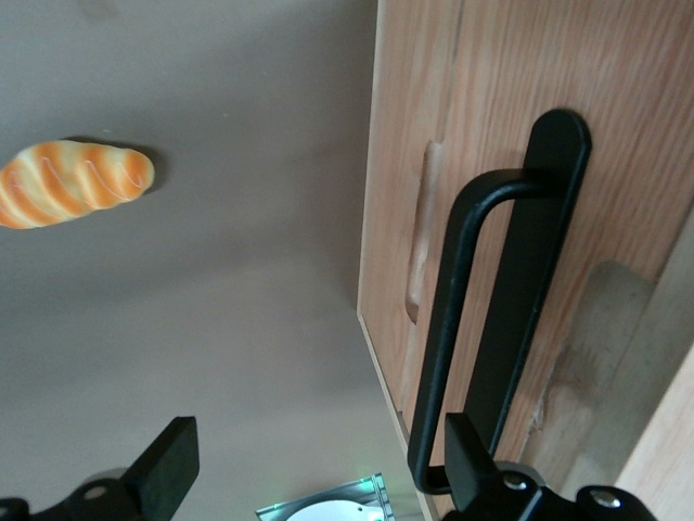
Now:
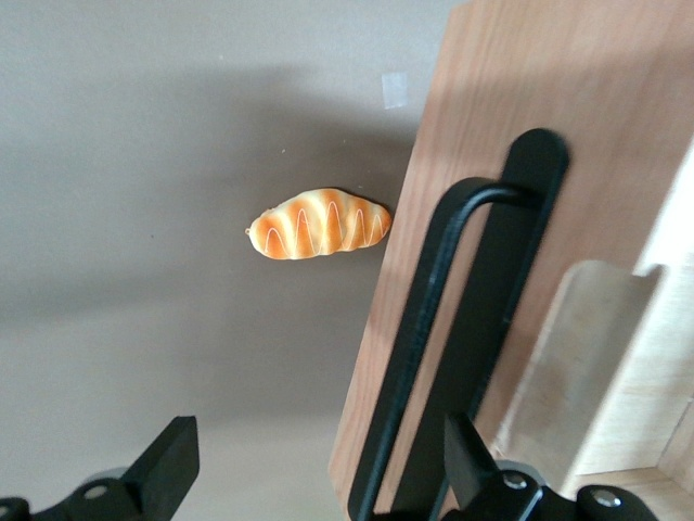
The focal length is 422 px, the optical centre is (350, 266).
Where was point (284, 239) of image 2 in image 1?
[6, 208]
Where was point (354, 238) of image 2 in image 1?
[94, 195]
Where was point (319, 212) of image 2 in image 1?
[33, 172]
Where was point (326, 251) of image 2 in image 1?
[71, 213]
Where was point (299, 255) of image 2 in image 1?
[39, 223]
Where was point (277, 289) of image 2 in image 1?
[59, 257]
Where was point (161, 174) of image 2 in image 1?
out of view
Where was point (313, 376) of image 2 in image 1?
[147, 338]
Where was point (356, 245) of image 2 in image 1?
[109, 202]
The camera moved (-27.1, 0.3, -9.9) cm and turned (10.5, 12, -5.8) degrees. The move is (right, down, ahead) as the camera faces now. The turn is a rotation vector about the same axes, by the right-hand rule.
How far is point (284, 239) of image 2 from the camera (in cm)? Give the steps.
Match in image 1: (6, 208)
Lens distortion: small
Without the rotation = (6, 208) rotated by (-10.5, -12, 5.8) degrees = (-159, 235)
Parallax in x = -159 − 284 = -443 px
Pixels from centre = -159 − 350 = -509 px
Depth = (focal length × move right − pixels from centre × move ahead) / parallax = (422 × (-27.1) − (-509) × (-9.9)) / (-443) = (-11436.2 − 5039.1) / (-443) = -16475.3 / (-443) = 37.2 cm
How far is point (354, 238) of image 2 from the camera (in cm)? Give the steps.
Match in image 1: (94, 195)
Lens distortion: small
Without the rotation = (94, 195) rotated by (-10.5, -12, 5.8) degrees = (-33, 234)
Parallax in x = -33 − 354 = -387 px
Pixels from centre = -33 − 350 = -383 px
Depth = (focal length × move right − pixels from centre × move ahead) / parallax = (422 × (-27.1) − (-383) × (-9.9)) / (-387) = (-11436.2 − 3791.7) / (-387) = -15227.9 / (-387) = 39.3 cm
